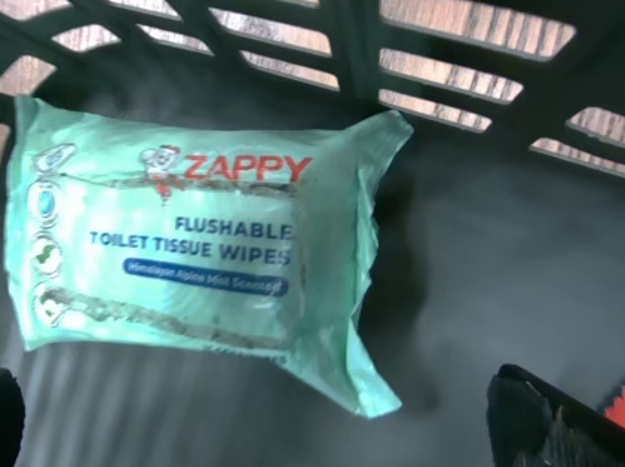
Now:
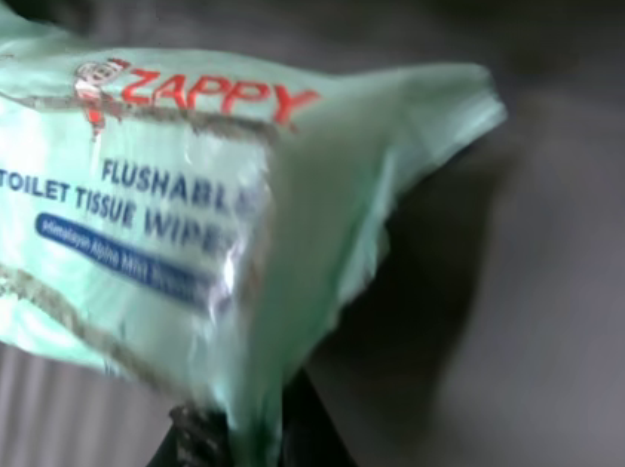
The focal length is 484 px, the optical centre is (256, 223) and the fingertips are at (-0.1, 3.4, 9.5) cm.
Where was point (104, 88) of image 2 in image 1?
[170, 171]
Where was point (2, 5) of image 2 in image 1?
[51, 108]
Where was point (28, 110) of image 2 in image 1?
[109, 189]
